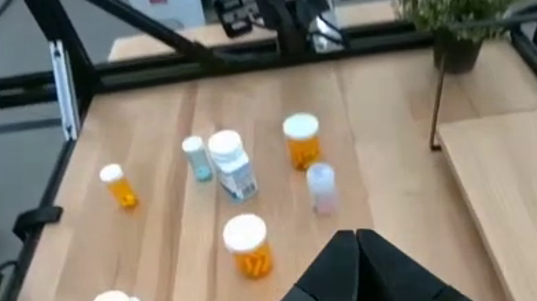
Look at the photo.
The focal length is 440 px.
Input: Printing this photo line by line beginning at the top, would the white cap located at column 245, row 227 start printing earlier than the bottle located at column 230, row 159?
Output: no
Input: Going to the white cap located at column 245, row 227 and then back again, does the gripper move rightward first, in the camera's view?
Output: no
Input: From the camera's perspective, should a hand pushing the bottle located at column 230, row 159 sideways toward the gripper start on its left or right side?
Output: left
